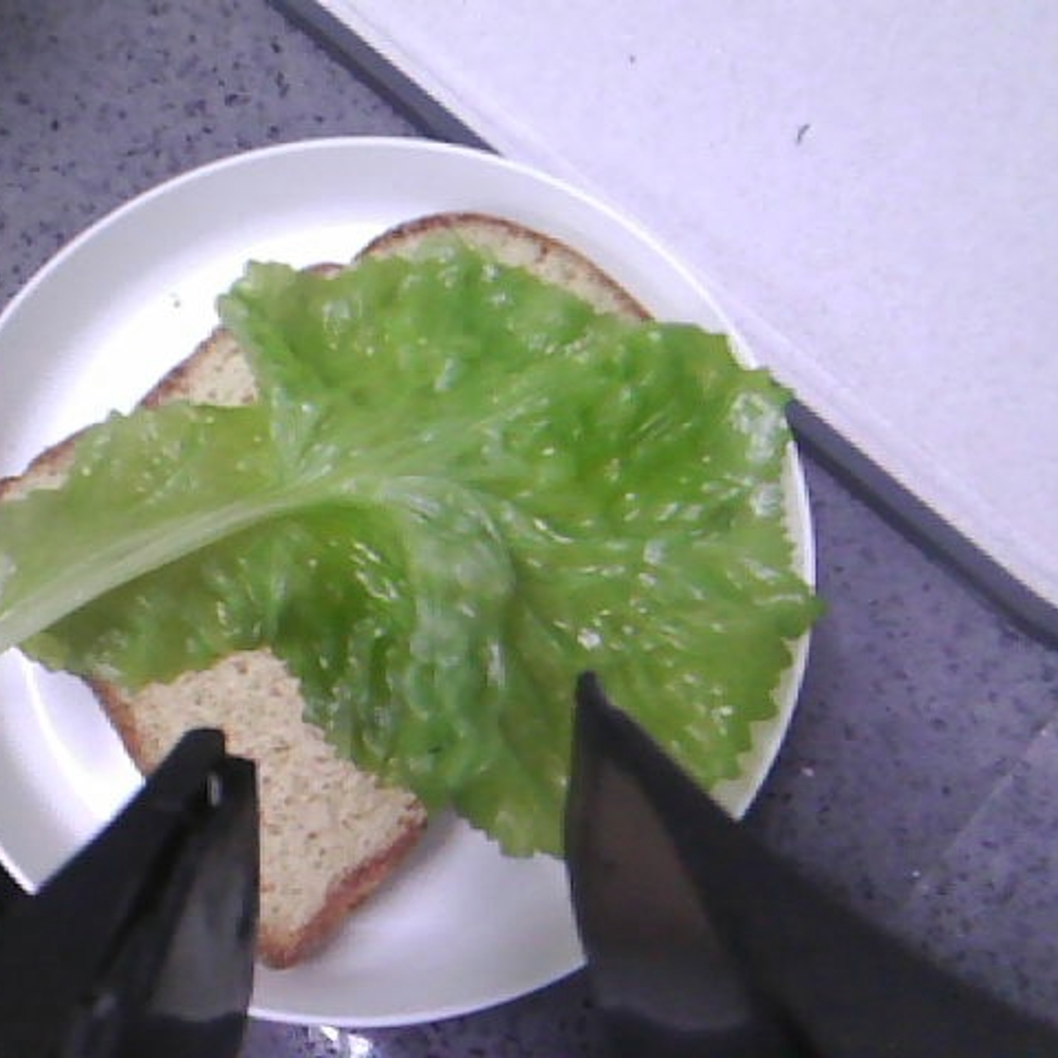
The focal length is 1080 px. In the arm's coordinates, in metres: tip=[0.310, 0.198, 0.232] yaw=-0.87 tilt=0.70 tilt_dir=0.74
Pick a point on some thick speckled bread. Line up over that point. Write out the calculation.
Thick speckled bread: pixel (336, 832)
Spot straight below the gripper: (432, 840)
Offset right in the picture ≈ -0.017 m
Offset up in the picture ≈ 0.001 m
Picture right, in the arm's axes = (cos(yaw), sin(yaw)) = (cos(-0.87), sin(-0.87)) = (0.645, -0.764)
Picture up, in the arm's axes = (-sin(yaw), cos(yaw)) = (0.764, 0.645)
Move = offset right × picture right + offset up × picture up = -0.017 × (0.645, -0.764) + 0.001 × (0.764, 0.645) = (-0.010, 0.014) m
New position = tip + move = (0.310, 0.198) + (-0.010, 0.014) = (0.300, 0.212) m
Length of the move = √((-0.010)² + 0.014²) = 0.017 m
Already lined up (within 0.02 m)? 0.017 < 0.02, so yes
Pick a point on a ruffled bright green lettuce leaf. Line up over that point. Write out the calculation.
Ruffled bright green lettuce leaf: pixel (492, 490)
Spot straight below the gripper: (432, 840)
Offset right in the picture ≈ 0.015 m
Offset up in the picture ≈ 0.061 m
Picture right, in the arm's axes = (cos(yaw), sin(yaw)) = (cos(-0.87), sin(-0.87)) = (0.645, -0.764)
Picture up, in the arm's axes = (-sin(yaw), cos(yaw)) = (0.764, 0.645)
Move = offset right × picture right + offset up × picture up = 0.015 × (0.645, -0.764) + 0.061 × (0.764, 0.645) = (0.056, 0.028) m
New position = tip + move = (0.310, 0.198) + (0.056, 0.028) = (0.366, 0.226) m
Length of the move = √(0.056² + 0.028²) = 0.063 m
Already lined up (within 0.02 m)? 0.063 ≥ 0.02, so no
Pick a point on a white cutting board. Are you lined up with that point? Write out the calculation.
White cutting board: pixel (869, 170)
Spot straight below the gripper: (432, 840)
Offset right in the picture ≈ 0.108 m
Offset up in the picture ≈ 0.148 m
Picture right, in the arm's axes = (cos(yaw), sin(yaw)) = (cos(-0.87), sin(-0.87)) = (0.645, -0.764)
Picture up, in the arm's axes = (-sin(yaw), cos(yaw)) = (0.764, 0.645)
Move = offset right × picture right + offset up × picture up = 0.108 × (0.645, -0.764) + 0.148 × (0.764, 0.645) = (0.183, 0.013) m
New position = tip + move = (0.310, 0.198) + (0.183, 0.013) = (0.493, 0.211) m
Length of the move = √(0.183² + 0.013²) = 0.183 m
Lined up (within 0.02 m)? 0.183 ≥ 0.02, so no
